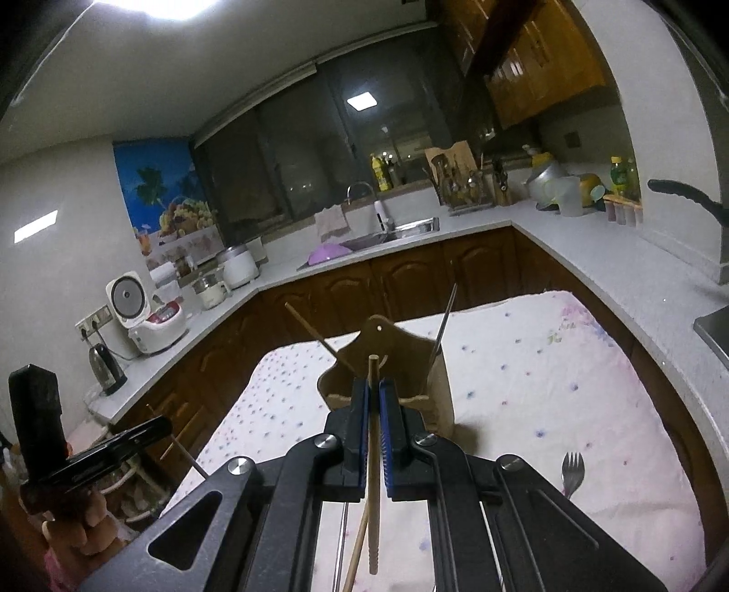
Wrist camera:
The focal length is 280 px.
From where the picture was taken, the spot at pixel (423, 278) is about 53 in away.
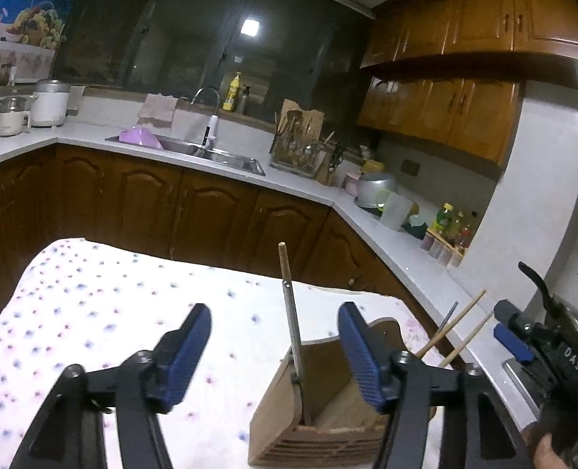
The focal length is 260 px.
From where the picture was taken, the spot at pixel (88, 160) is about 35 in away.
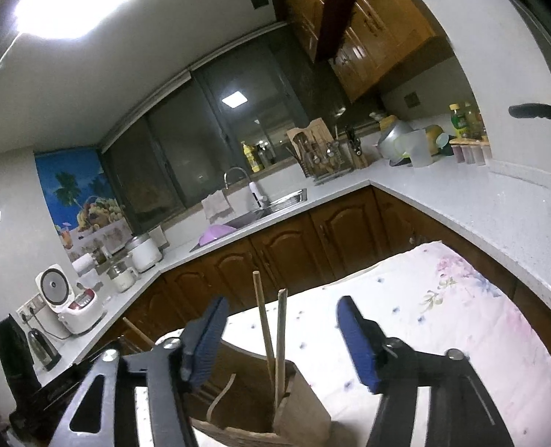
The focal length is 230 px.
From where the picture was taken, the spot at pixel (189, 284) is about 54 in away.
